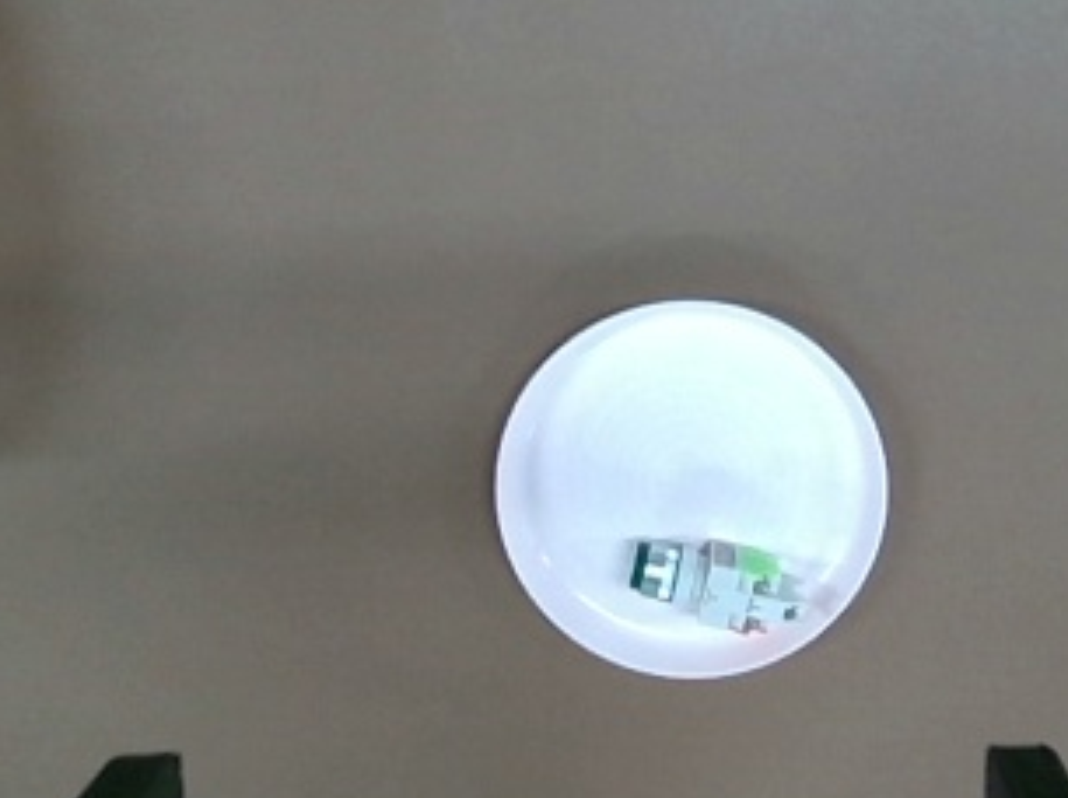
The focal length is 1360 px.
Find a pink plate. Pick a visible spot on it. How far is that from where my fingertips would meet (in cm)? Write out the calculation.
Where the fingertips would meet: at (586, 775), depth ≈ 16.4 cm
Pink plate: at (600, 453), depth ≈ 64.9 cm
Ahead = object depth - fingertip depth = 64.9 - 16.4 = 48.5 cm
Right of the fingertips ≈ -2.5 cm
Down from the fingertips ≈ 2.2 cm
Total distance = sqrt(ahead^2 + right^2 + down^2) = sqrt(48.5^2 + (-2.5)^2 + 2.2^2) = 48.6 cm
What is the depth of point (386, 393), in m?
0.655
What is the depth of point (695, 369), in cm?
64.2
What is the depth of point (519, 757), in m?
0.681
